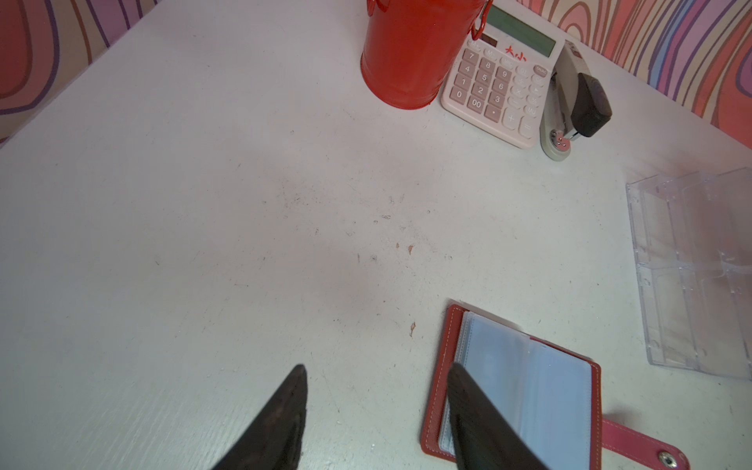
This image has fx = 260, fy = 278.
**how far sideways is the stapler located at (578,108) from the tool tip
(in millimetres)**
215 millimeters to the right

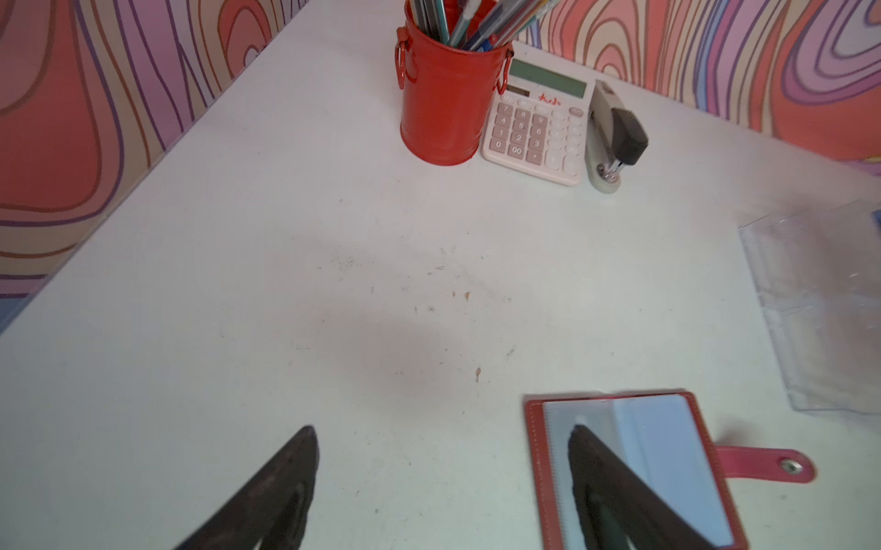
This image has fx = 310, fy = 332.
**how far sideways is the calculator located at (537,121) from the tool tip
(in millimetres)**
111 millimeters to the right

